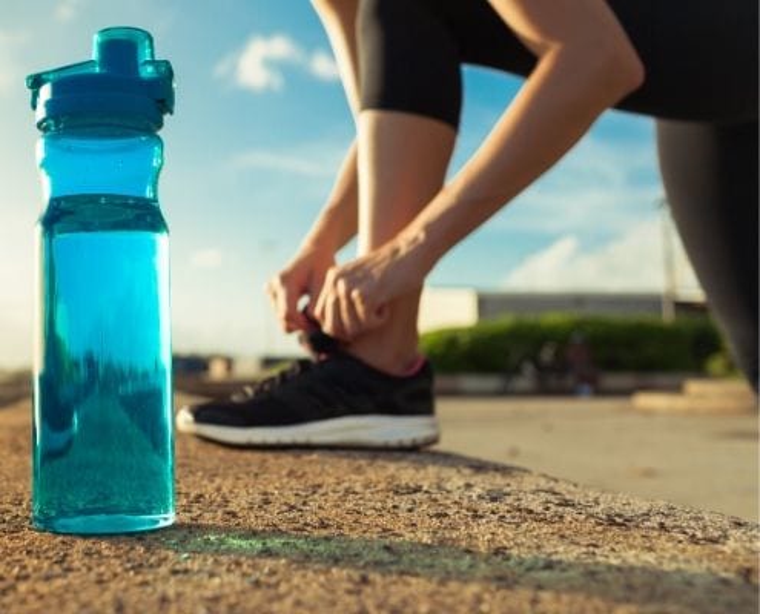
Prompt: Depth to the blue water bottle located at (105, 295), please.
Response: ~33.1 inches

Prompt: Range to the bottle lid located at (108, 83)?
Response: ~33.3 inches

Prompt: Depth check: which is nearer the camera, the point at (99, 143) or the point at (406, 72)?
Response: the point at (99, 143)

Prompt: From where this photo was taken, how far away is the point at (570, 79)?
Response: ~41.6 inches

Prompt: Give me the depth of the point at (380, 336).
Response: ~46.6 inches

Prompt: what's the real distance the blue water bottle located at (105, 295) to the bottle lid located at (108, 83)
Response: ~4.7 inches

